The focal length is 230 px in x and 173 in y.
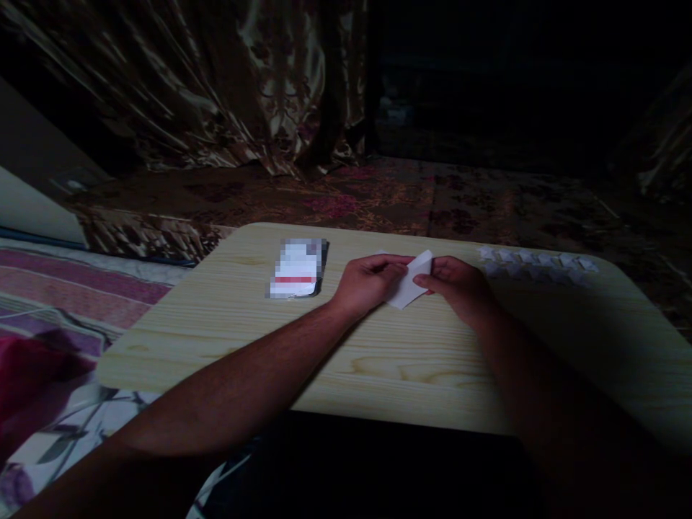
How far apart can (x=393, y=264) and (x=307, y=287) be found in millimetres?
153

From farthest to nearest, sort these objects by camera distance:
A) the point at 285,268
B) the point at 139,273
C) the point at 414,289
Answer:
the point at 139,273, the point at 285,268, the point at 414,289

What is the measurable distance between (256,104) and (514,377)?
1.395 metres

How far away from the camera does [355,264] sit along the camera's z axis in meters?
0.295

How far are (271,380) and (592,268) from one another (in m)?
0.593

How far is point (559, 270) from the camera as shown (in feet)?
1.254

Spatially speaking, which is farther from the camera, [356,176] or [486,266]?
[356,176]

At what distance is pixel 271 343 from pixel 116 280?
2.882 feet

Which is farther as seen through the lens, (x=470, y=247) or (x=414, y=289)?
(x=470, y=247)

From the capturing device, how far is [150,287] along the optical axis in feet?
2.638

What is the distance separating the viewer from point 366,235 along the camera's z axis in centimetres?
47.5

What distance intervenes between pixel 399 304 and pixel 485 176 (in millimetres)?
1221

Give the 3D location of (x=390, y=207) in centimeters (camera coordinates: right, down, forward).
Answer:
(17.9, -27.7, 90.0)

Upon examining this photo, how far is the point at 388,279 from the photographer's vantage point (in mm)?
273

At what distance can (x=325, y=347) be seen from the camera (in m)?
0.268

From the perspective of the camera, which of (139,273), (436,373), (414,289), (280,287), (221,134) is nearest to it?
(436,373)

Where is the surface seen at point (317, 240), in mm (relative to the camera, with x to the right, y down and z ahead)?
(-52, -47, 445)

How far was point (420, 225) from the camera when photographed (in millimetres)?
797

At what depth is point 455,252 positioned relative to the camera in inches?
16.82

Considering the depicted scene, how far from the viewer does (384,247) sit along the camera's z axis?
0.451 metres

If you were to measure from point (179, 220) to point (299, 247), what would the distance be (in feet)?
2.115

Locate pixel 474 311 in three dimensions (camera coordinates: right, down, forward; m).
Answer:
(0.159, 0.085, 0.262)

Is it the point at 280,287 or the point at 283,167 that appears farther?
the point at 283,167
